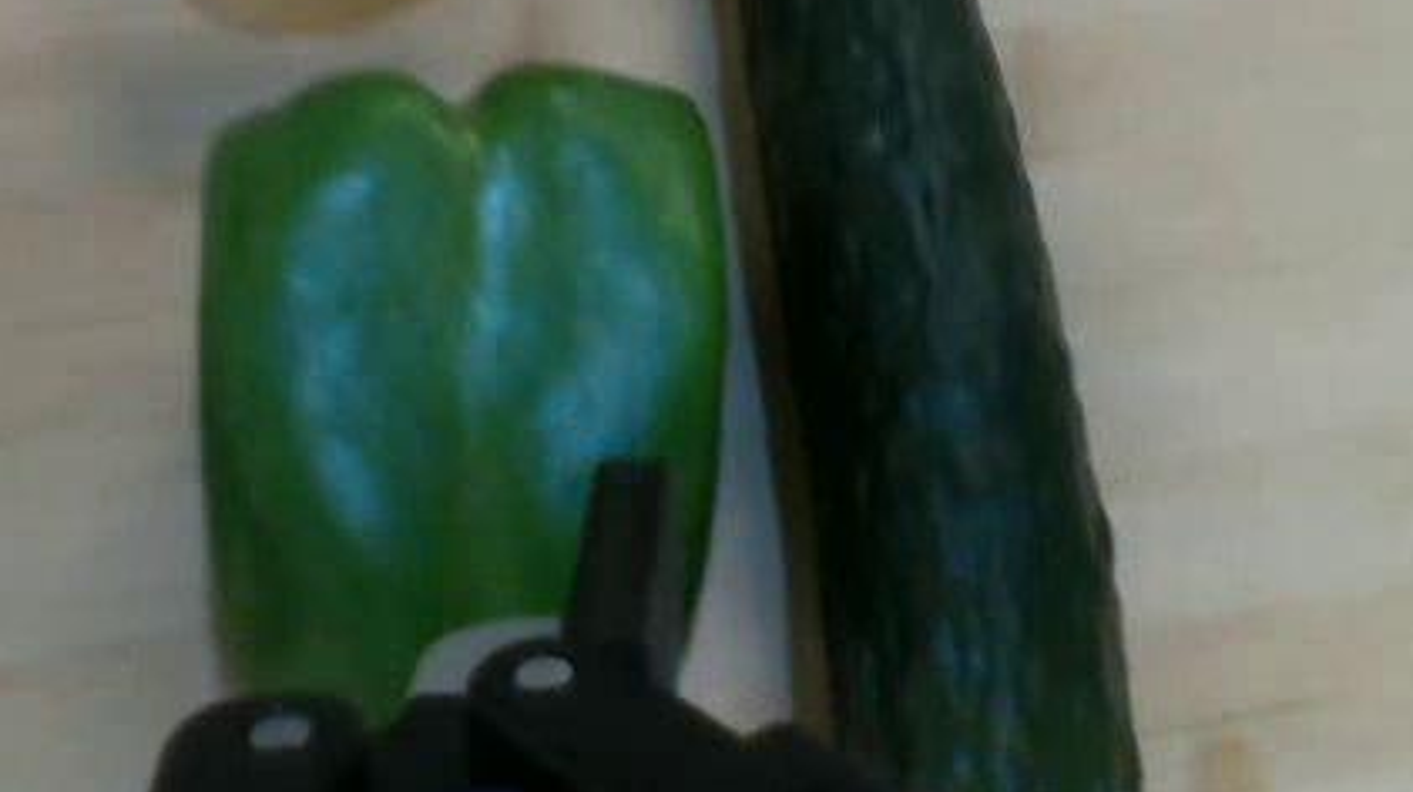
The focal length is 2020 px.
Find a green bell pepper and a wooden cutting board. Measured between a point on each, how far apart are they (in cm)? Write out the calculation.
Green bell pepper: pixel (464, 303), depth ≈ 22.7 cm
Wooden cutting board: pixel (1404, 62), depth ≈ 32.2 cm
Gap across the image ≈ 13.9 cm
Depth gap = 32.2 - 22.7 = 9.5 cm
Total distance = √(gap across the image² + depth gap²) = √(13.9² + 9.5²) = 16.8 cm
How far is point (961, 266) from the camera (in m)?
0.266
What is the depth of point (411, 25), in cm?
32.3
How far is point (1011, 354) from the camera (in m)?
0.262
